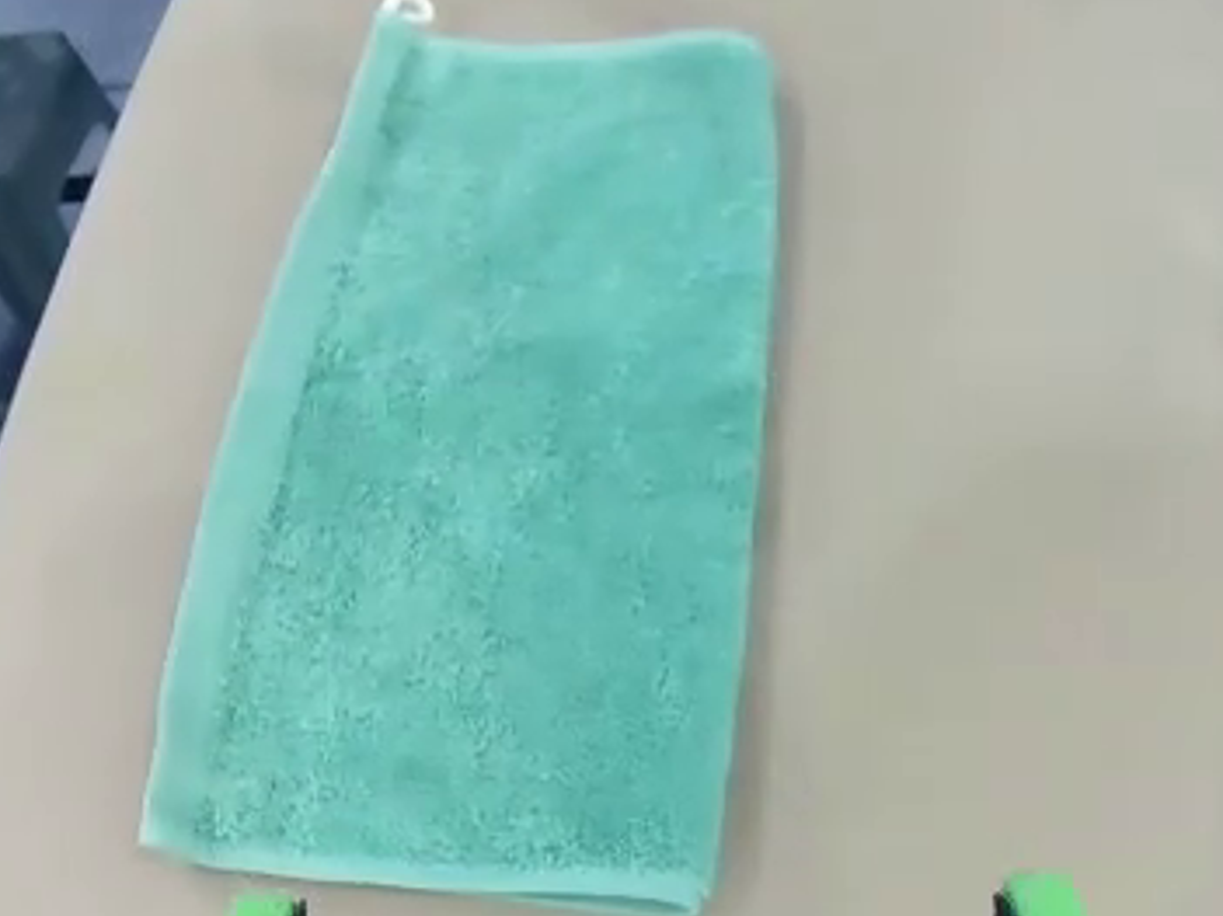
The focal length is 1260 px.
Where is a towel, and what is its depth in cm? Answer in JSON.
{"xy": [458, 656], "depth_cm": 38.3}
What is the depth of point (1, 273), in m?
1.225
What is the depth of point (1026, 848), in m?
0.355
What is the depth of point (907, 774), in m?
0.366
